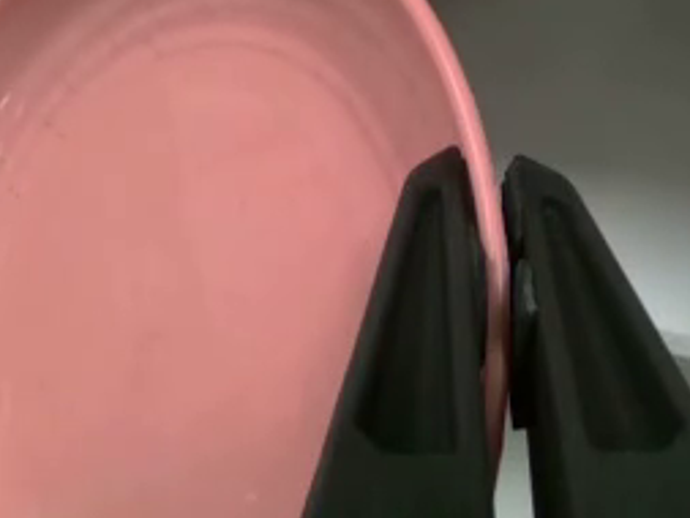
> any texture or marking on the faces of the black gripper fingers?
Long recessed grooves
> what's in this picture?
Two black gripper fingers sit on either side of the rim of a pink dish, with a blurry grey background behind.
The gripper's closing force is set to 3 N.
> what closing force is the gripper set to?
The gripper's closing force is set to 3 N.
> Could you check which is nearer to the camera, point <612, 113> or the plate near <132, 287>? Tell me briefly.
The plate near <132, 287> is closer.
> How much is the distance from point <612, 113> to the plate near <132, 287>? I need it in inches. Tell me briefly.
roughly 12.8 in
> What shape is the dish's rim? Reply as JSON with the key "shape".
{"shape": "curved"}
